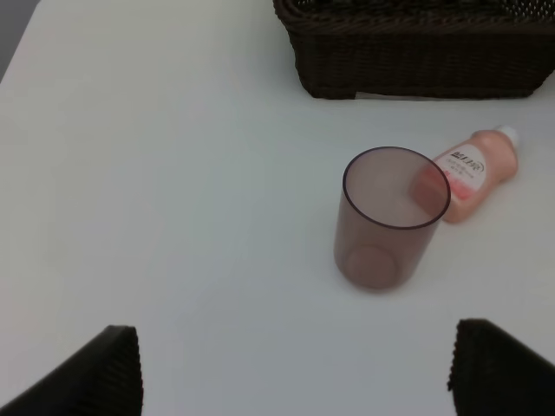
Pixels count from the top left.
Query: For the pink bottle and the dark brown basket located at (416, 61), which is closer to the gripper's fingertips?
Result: the pink bottle
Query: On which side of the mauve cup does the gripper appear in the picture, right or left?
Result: left
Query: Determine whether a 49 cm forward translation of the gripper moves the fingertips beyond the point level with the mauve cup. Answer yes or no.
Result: yes
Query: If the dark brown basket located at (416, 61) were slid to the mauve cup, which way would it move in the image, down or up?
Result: down
